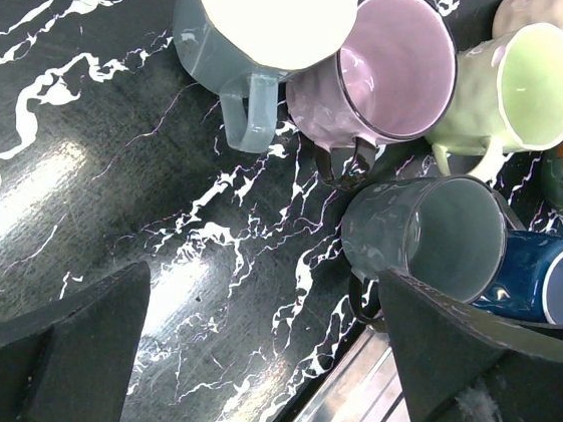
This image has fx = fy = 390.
Operator: Which direction and how far sideways to align the fingertips with the blue mug at (541, 285) in mm?
Robot: 196 mm to the right
Operator: From the fingertips, how far forward (along the gripper axis) is the pale green mug at (516, 102) in mm?
Robot: 201 mm
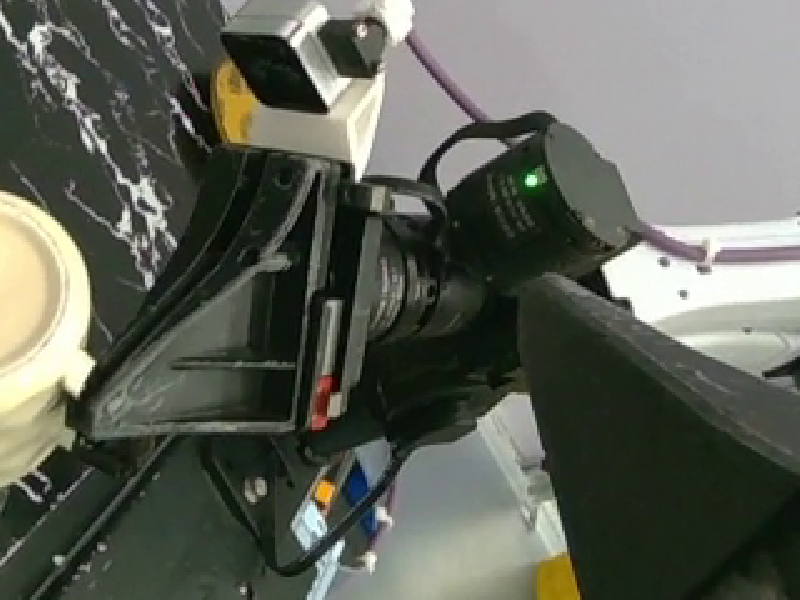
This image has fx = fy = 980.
Operator: Which direction and how far sideways to align the fingertips with the cream mug at (16, 251) in mm?
Robot: 81 mm to the left
Operator: From the fingertips, how far forward (along the gripper axis) is the cream mug at (16, 251) in mm?
Robot: 109 mm
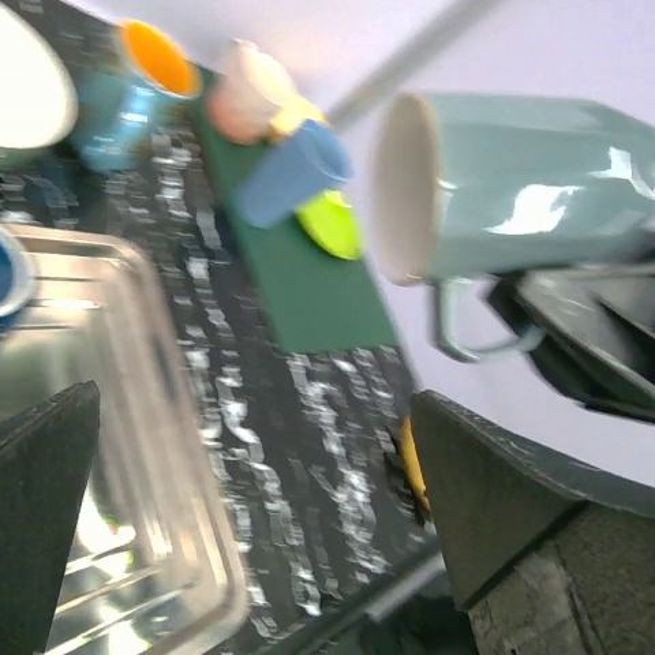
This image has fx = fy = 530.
Operator: Which direction and how far sideways to align the fingertips with the grey-green mug at (494, 184) in mm?
Robot: 86 mm to the right
Operator: From the fingertips, how far forward (along the gripper axis) is the blue mug at (135, 85) in mm?
Robot: 367 mm
